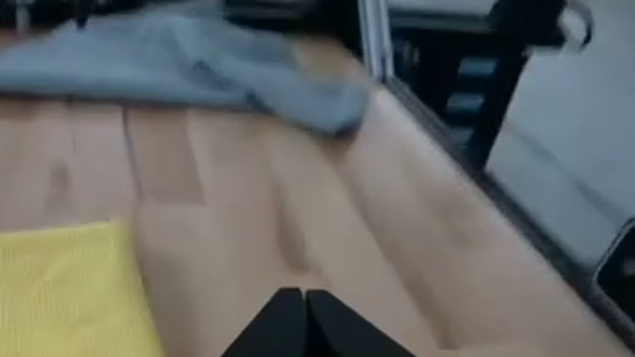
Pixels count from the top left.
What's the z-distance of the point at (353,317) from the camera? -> 3.5 in
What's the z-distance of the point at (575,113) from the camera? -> 119.4 in
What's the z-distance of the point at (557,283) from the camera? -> 12.9 in
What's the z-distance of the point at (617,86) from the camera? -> 137.6 in
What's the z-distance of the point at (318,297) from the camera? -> 3.9 in
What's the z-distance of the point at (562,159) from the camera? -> 101.1 in
